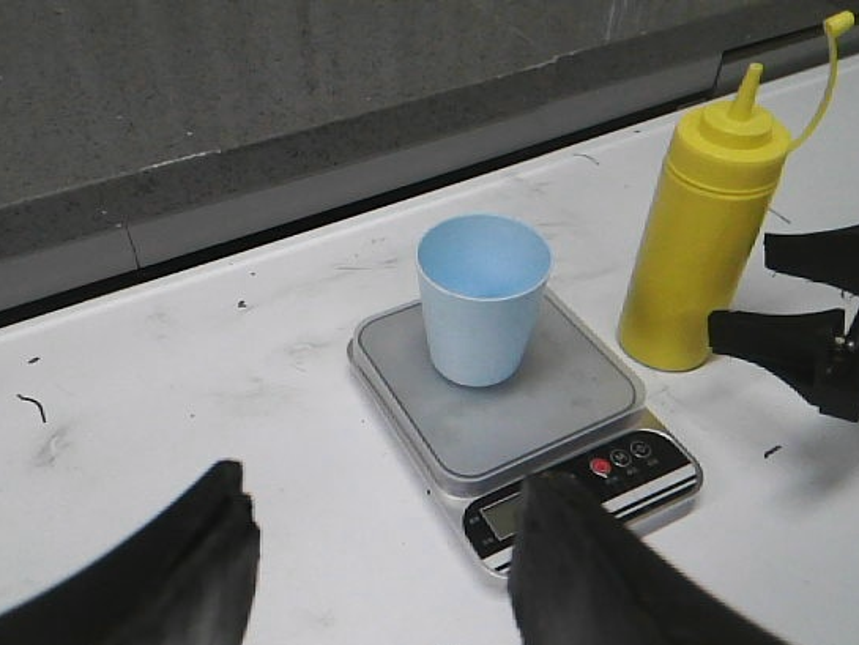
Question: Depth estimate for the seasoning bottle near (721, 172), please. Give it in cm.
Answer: 41.4 cm

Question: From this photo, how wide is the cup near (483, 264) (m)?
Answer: 0.064 m

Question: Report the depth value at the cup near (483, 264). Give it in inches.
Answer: 18.1 in

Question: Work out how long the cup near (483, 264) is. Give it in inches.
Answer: 3.9 in

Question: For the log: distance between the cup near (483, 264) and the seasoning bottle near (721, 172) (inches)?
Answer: 5.4 in

